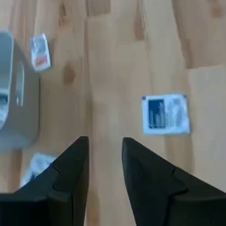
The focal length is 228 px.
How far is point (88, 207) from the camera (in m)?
0.257
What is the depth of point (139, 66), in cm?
30.4
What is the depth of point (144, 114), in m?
0.277
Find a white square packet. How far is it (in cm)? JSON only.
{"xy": [165, 114], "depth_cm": 27.0}
